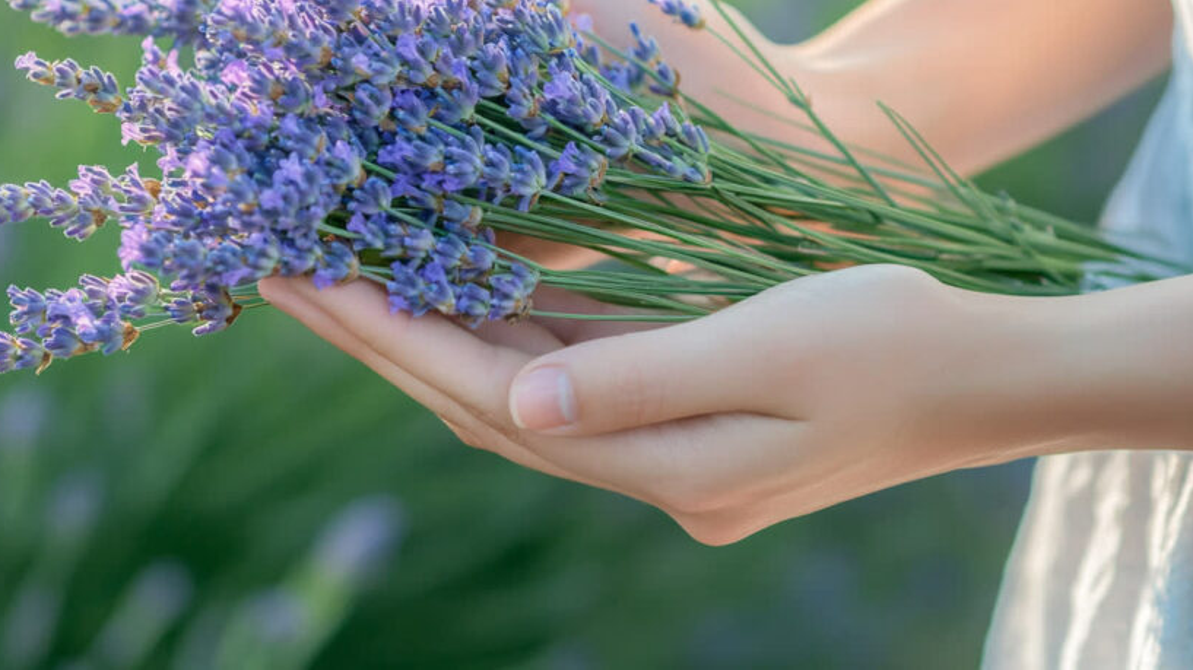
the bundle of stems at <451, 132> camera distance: 455mm
